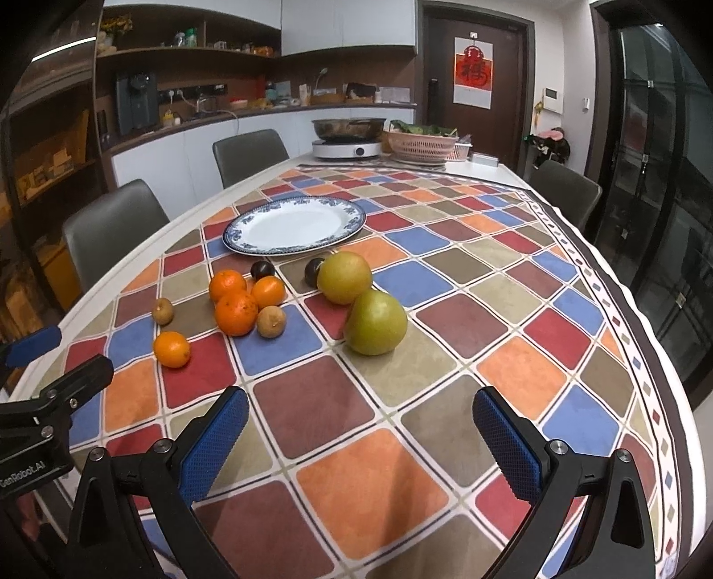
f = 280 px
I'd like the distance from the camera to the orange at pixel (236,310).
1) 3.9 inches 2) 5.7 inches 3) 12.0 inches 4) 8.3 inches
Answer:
4) 8.3 inches
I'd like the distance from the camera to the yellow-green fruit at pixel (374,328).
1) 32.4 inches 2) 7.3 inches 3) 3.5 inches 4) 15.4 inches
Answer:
2) 7.3 inches
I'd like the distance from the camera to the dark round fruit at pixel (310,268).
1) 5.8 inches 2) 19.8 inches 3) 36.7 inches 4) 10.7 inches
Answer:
4) 10.7 inches
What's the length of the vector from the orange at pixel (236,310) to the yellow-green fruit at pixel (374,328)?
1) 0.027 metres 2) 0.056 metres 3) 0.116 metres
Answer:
3) 0.116 metres
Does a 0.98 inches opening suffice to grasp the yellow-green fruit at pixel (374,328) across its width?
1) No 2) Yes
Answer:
1) No
